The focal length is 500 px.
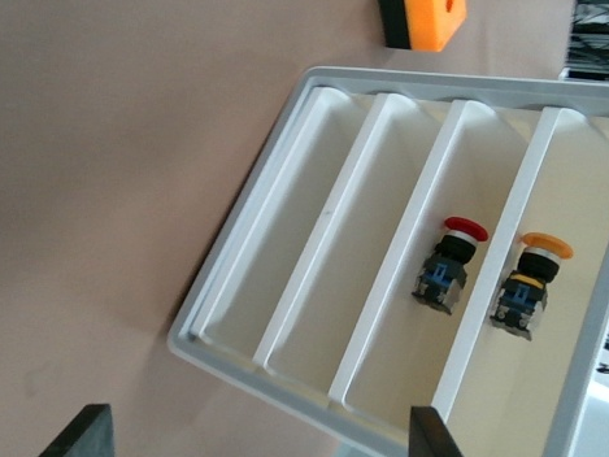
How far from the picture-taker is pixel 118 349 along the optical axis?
0.381 m

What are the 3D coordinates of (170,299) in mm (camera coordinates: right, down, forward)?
(-111, 59, 413)

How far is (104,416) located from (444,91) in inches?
13.97

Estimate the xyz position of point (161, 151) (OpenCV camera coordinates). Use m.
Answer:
(-0.105, -0.056, 0.367)

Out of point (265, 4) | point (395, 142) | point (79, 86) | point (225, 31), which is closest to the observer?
point (79, 86)

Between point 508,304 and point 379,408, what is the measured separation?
117 mm

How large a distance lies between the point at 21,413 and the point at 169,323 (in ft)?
0.417

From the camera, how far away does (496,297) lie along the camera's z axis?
1.125 ft

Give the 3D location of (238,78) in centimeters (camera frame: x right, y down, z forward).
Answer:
(-5.4, -12.2, 41.1)

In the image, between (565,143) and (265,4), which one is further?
(265,4)

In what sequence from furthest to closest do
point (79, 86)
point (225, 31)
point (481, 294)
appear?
point (225, 31)
point (481, 294)
point (79, 86)

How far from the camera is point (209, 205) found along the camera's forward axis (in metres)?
0.422

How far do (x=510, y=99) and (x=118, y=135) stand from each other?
0.933 feet

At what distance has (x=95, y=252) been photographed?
0.343 m

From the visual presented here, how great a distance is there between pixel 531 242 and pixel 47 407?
1.183ft

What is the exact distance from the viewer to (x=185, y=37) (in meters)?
0.358

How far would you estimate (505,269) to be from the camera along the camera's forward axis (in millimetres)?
342

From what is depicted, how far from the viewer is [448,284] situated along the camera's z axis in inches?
16.13

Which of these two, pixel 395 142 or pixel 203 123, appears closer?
pixel 203 123

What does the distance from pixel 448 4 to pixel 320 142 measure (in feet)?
0.702

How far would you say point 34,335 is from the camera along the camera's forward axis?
1.052ft

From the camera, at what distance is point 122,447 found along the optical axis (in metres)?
0.409
